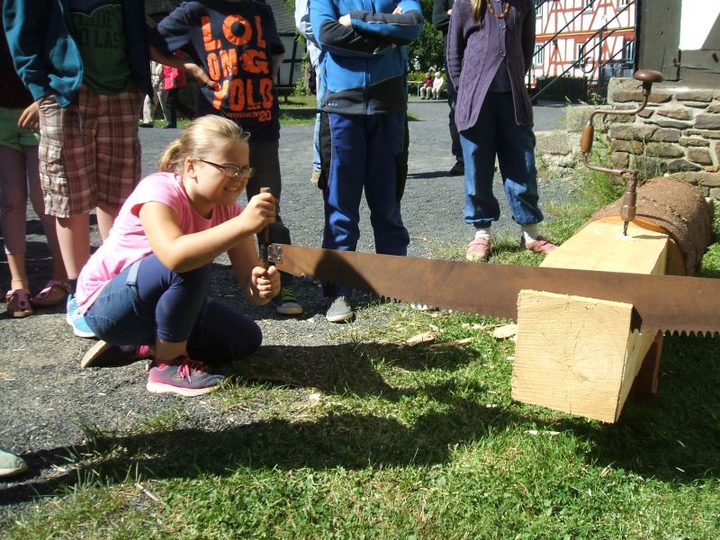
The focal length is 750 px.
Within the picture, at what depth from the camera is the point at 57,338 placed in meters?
3.67

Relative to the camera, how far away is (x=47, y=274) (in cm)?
478

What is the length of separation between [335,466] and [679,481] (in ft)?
3.78

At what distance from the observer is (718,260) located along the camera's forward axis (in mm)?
4809

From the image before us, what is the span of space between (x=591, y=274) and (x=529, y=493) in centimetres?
73

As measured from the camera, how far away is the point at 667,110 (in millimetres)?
6586

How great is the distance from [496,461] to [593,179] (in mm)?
4543

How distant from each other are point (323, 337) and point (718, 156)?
14.2 ft

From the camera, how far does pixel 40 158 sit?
3748 mm

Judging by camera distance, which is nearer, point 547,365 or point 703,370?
point 547,365

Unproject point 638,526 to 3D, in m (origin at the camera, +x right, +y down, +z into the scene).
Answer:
(0.84, 0.77, 2.28)

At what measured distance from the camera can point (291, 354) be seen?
3.52m

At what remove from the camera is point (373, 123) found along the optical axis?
155 inches

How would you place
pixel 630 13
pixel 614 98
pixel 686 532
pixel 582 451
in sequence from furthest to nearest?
pixel 630 13 → pixel 614 98 → pixel 582 451 → pixel 686 532

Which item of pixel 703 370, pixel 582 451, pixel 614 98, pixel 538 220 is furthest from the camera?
pixel 614 98

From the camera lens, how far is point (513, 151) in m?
4.87

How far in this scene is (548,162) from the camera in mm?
8234

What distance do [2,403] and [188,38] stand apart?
2.05 meters

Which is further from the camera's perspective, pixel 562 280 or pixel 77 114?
pixel 77 114

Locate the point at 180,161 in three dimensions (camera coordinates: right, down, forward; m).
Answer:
(-0.68, -0.41, 2.85)

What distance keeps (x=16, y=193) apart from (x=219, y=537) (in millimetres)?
2589

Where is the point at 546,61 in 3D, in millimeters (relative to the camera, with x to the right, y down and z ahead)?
(9889, -11033, 39969)

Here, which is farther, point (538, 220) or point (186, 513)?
point (538, 220)
